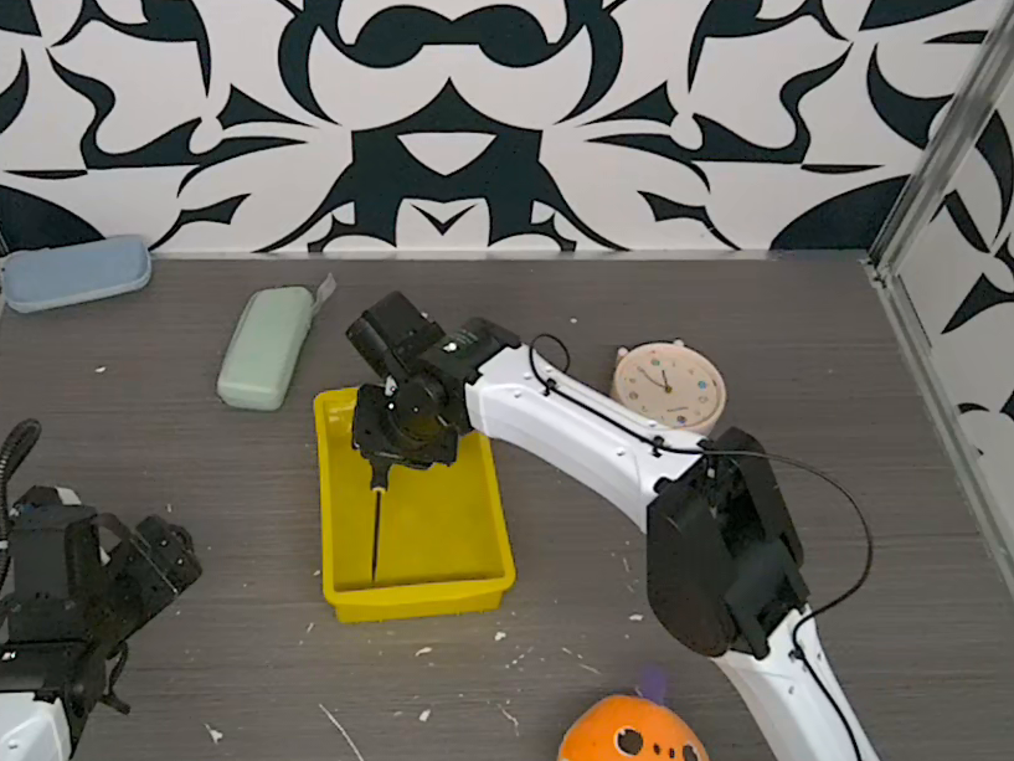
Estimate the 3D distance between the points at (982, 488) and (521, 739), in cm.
62.8
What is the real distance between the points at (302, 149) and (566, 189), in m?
0.34
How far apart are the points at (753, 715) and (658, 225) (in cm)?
72.8
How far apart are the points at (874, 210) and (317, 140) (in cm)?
73.3
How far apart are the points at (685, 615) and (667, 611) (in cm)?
1.7
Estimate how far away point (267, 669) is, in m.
0.89
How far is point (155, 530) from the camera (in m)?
0.80
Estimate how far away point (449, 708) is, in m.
0.87
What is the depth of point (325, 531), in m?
0.90
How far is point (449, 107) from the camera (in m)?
1.11
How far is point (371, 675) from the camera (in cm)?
89.2
